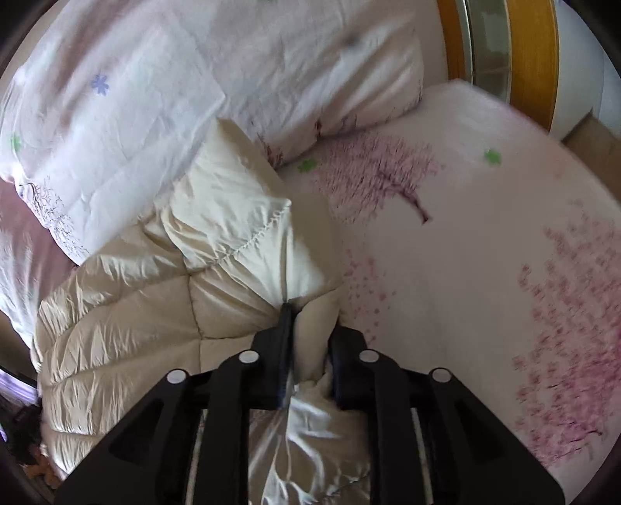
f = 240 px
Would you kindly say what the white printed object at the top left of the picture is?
It is a pillow.
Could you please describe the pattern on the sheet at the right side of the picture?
It has pink blossoming trees printed on a pale background.
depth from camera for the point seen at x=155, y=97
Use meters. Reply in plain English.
That's 0.112 m.
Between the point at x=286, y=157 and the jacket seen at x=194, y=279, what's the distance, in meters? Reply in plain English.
Around 0.140 m, point to point.
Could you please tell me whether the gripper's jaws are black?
Yes, they are.
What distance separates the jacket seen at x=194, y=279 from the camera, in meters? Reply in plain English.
Maybe 0.152 m.
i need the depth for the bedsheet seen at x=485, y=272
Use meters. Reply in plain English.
The bedsheet seen at x=485, y=272 sits about 0.122 m away.
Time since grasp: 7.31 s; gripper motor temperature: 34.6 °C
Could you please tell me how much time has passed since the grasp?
7.31 s
